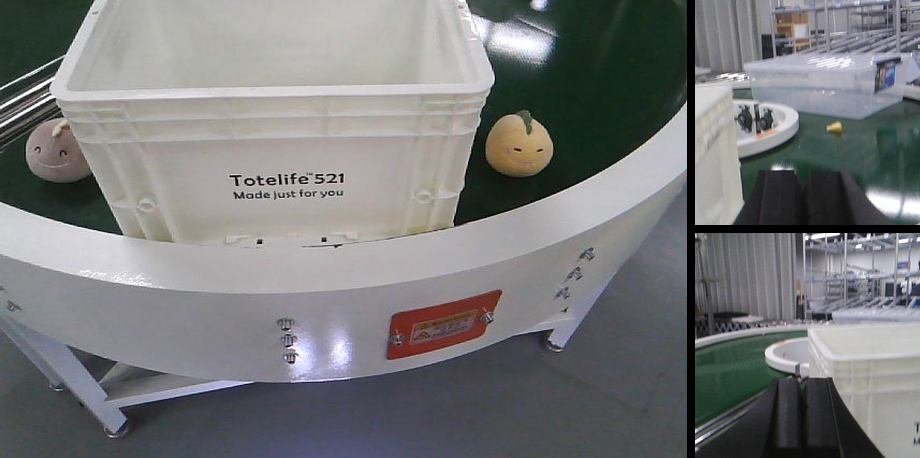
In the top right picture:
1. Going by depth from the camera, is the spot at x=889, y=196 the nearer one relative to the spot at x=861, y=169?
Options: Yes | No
Yes
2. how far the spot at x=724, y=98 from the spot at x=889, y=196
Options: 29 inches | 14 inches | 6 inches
14 inches
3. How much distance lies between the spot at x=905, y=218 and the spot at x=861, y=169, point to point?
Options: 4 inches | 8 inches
8 inches
